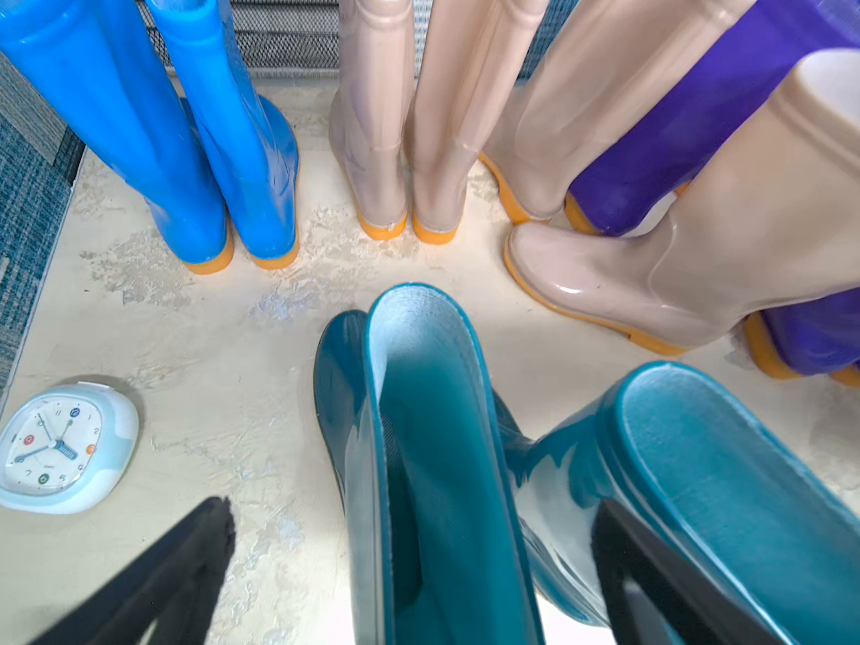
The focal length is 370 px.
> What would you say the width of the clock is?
10.4 cm
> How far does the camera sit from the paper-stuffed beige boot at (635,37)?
32.2 cm
